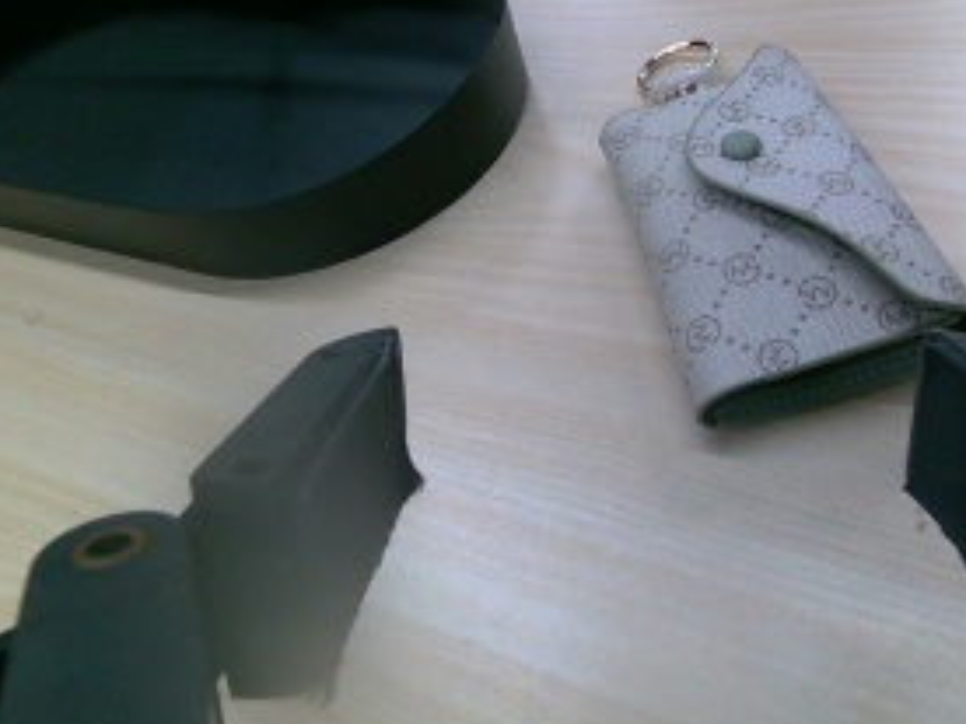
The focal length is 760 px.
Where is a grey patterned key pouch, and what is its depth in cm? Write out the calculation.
Pixel: (806, 278)
Opposite edges: (658, 290), (892, 188)
Apparent size = sqrt((892 - 658)^2 + (290 - 188)^2) = 255 px
Physical size ≈ 6.0 cm
Depth = focal length * physical size / apparent size = 760 * 6.0 / 255 = 17.9 cm
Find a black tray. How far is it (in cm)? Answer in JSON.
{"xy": [211, 106], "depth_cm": 30.5}
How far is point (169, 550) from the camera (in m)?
0.063
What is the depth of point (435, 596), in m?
0.166
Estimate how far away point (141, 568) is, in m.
0.060
